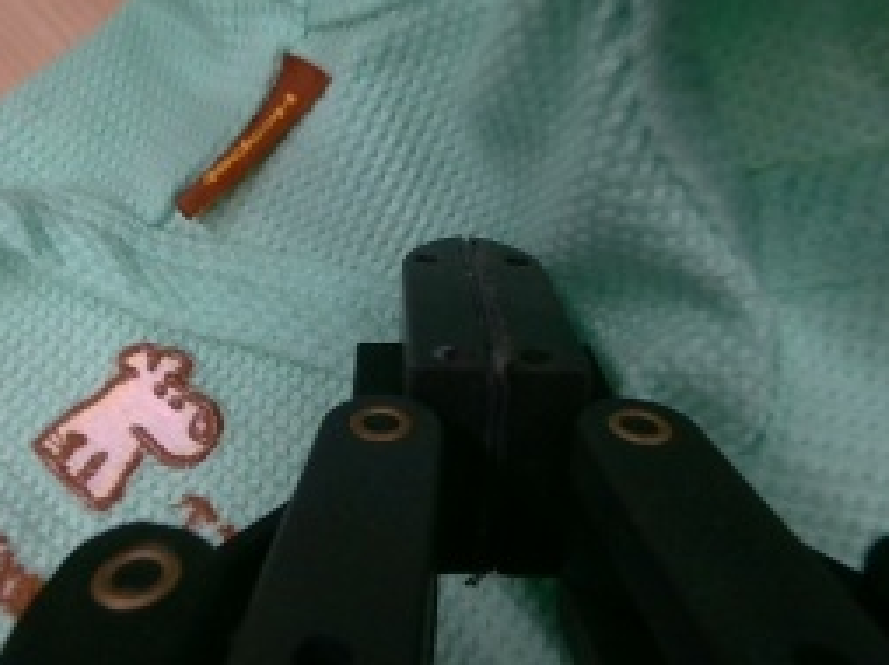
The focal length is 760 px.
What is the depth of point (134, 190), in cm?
13.2
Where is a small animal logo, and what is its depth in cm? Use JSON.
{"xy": [127, 414], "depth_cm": 11.4}
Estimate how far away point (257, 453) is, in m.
0.099
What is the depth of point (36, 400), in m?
0.115
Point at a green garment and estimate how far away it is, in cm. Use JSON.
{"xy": [782, 176], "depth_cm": 9.3}
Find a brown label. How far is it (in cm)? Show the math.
Location: (253, 138)
Endpoints: (194, 219), (312, 63)
Size in pixels = √((312 - 194)² + (219 - 63)²) = 196 px
Real size ≈ 3.3 cm
Depth = focal length × real size / size in pixels = 760 × 3.3 / 196 = 12.8 cm
